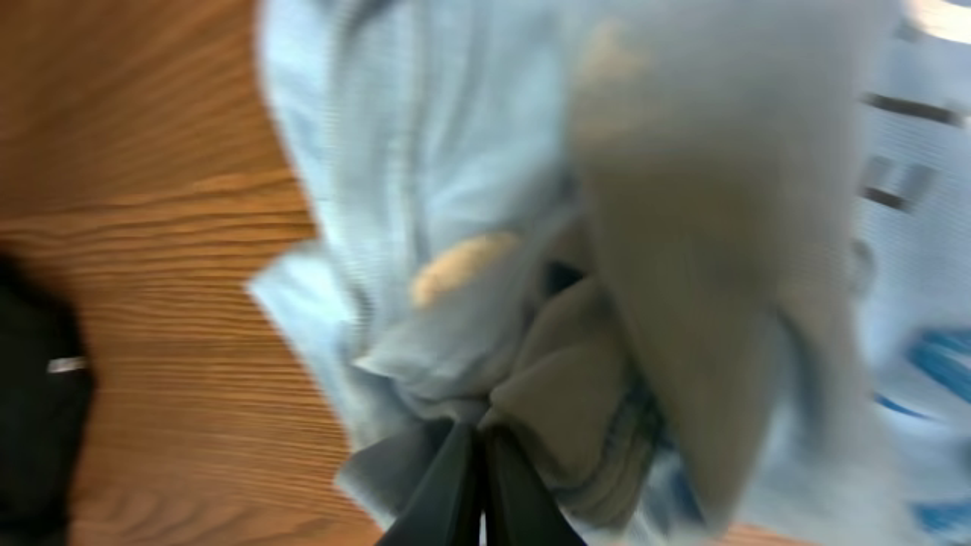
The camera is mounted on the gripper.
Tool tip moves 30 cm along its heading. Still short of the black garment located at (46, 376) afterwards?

nope

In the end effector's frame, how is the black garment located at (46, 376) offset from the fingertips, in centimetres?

left by 23.1, down by 8.7, forward by 13.8

